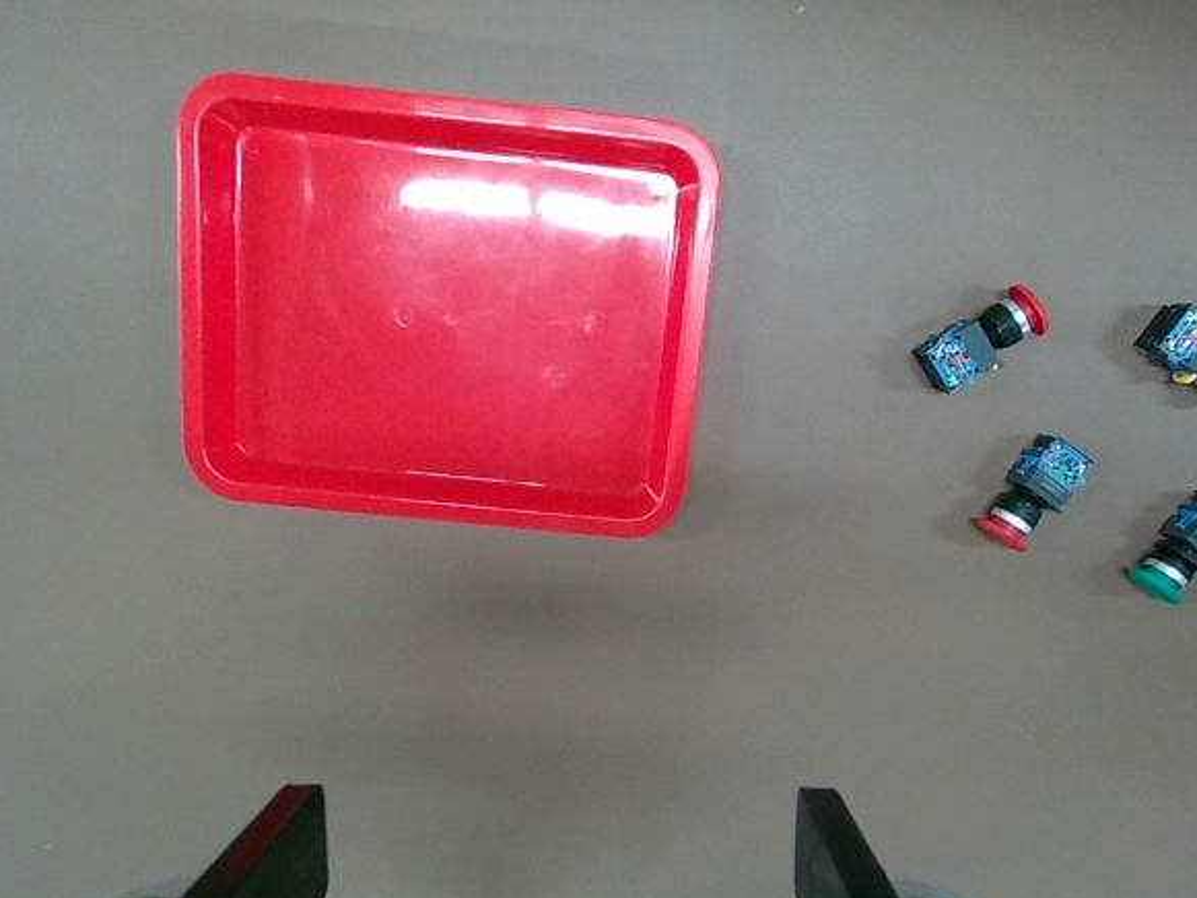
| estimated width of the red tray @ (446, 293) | 33.0 centimetres |
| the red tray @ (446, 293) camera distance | 52.9 centimetres |
